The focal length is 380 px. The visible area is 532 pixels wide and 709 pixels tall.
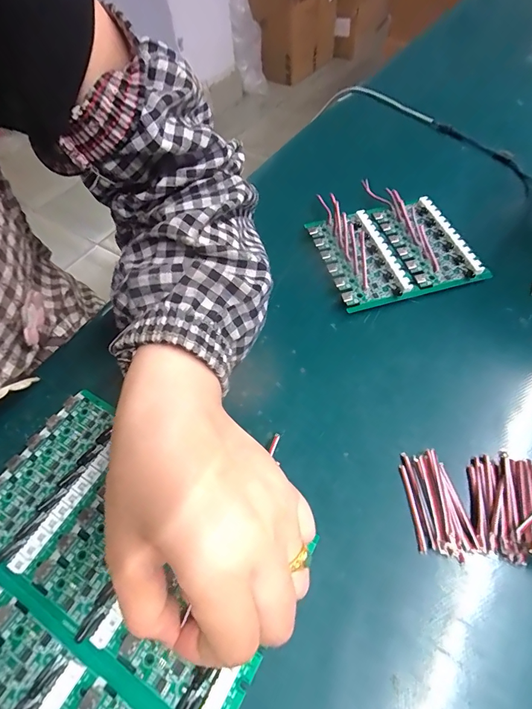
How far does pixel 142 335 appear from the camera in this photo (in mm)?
194

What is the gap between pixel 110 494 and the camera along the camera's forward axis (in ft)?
0.544

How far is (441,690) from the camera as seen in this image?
0.590 feet

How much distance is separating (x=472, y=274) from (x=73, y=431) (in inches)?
12.56

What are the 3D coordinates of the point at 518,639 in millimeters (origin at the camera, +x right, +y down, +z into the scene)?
(127, 143, 189)

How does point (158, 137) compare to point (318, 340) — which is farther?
point (318, 340)

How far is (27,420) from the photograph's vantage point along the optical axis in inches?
10.17

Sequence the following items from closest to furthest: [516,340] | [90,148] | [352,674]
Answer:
[352,674]
[90,148]
[516,340]

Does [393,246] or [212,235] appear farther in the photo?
[393,246]

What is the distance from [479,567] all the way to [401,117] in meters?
0.473

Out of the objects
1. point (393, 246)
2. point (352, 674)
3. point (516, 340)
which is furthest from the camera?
point (393, 246)

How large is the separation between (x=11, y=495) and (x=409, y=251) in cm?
33.9

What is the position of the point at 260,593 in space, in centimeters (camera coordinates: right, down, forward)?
(-0.2, 9.8, 15.5)

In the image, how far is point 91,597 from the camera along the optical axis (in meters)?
0.203

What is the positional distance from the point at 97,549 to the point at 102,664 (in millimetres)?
53

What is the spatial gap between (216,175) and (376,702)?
314 mm

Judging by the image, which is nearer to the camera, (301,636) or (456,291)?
(301,636)

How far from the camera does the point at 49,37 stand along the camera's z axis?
0.182 metres

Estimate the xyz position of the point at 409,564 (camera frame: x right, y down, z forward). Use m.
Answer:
(0.079, 0.116, 0.208)

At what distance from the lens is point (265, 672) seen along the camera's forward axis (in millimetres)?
189

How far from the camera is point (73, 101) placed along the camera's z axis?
0.203 meters

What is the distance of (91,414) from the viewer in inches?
10.21

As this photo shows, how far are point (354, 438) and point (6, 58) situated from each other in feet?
0.898
